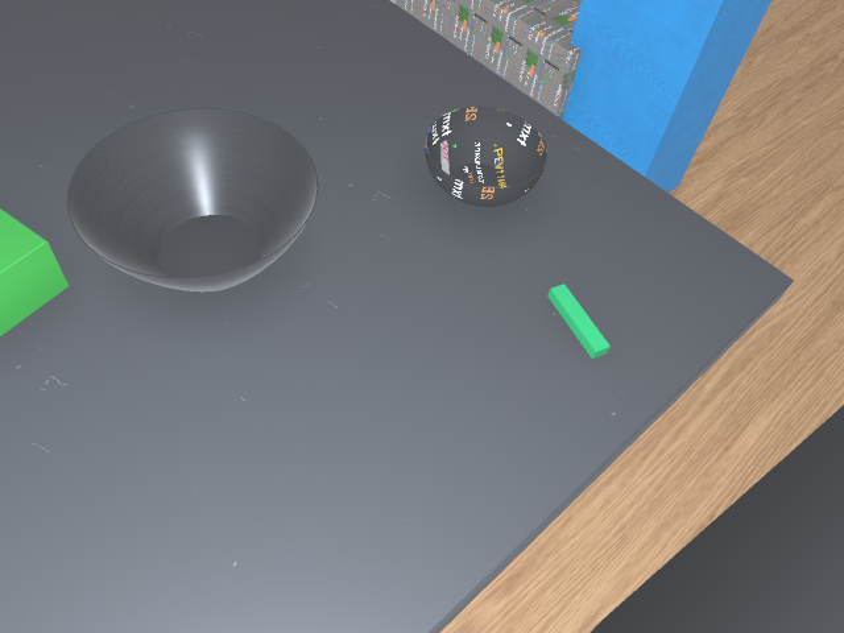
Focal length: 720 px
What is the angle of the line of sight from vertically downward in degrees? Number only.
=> 37
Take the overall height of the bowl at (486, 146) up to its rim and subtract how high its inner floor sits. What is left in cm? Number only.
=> 4.1
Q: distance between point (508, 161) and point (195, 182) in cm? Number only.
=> 26.6
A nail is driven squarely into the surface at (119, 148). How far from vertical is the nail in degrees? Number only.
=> 65
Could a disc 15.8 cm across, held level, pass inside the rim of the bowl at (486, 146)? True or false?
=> false
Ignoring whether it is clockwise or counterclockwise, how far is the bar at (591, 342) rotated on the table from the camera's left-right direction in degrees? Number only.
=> 64
